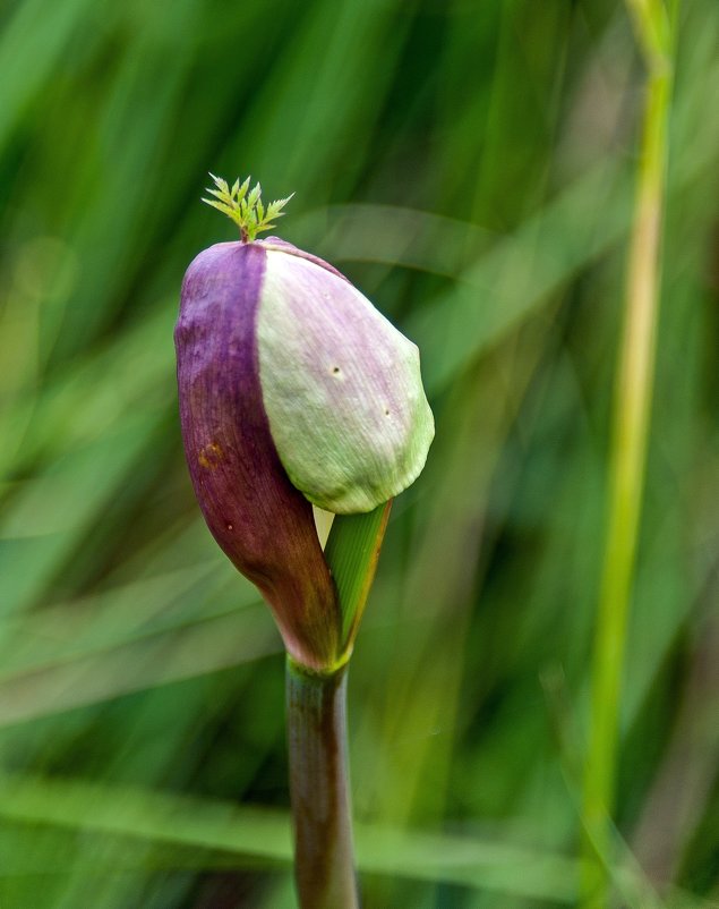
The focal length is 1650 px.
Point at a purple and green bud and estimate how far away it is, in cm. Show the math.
Location: (291, 415)
Edges: (247, 184), (322, 667)
Size in pixels = √((322 − 247)² + (667 − 184)²) = 489 px
Actual size ≈ 5.2 cm
Depth = focal length × actual size ÷ size in pixels = 1650 × 5.2 ÷ 489 = 17.5 cm
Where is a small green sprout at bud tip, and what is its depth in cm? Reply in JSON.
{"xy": [245, 206], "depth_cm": 17.4}
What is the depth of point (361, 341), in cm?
17.3
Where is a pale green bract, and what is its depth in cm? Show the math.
Location: (339, 389)
Edges: (282, 251), (379, 502)
Size in pixels = √((379 − 282)² + (502 − 251)²) = 269 px
Actual size ≈ 2.8 cm
Depth = focal length × actual size ÷ size in pixels = 1650 × 2.8 ÷ 269 = 17.2 cm
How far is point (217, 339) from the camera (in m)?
0.171
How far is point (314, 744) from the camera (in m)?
0.193
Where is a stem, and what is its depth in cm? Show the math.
Location: (321, 789)
Edges: (314, 676), (327, 907)
Size in pixels = √((327 − 314)² + (907 − 676)²) = 231 px
Actual size ≈ 2.7 cm
Depth = focal length × actual size ÷ size in pixels = 1650 × 2.7 ÷ 231 = 19.3 cm
